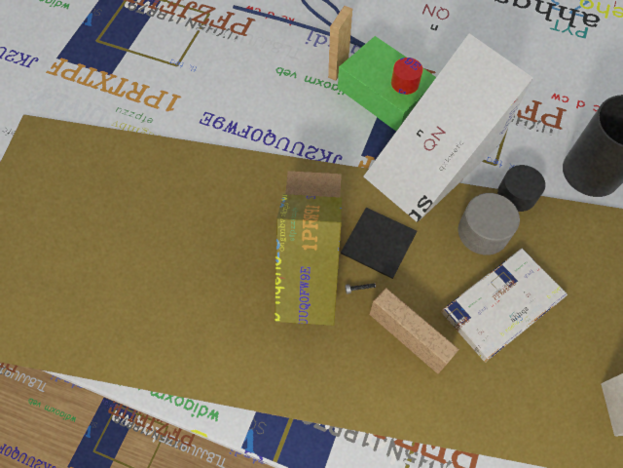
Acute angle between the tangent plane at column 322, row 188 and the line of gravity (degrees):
90 degrees
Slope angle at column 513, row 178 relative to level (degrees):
0 degrees
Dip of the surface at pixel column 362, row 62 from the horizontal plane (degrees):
0 degrees
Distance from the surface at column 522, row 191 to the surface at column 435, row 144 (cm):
8 cm
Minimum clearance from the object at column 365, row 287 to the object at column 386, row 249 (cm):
1 cm
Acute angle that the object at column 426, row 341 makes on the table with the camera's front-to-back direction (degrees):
47 degrees
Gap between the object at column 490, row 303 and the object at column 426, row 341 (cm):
2 cm
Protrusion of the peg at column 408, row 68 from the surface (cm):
2 cm
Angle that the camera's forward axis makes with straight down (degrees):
26 degrees
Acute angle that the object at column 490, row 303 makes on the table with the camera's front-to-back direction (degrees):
53 degrees
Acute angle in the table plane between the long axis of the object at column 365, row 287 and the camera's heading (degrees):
82 degrees
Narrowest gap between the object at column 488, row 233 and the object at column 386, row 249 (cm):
3 cm
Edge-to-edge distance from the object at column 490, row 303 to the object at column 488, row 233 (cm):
1 cm
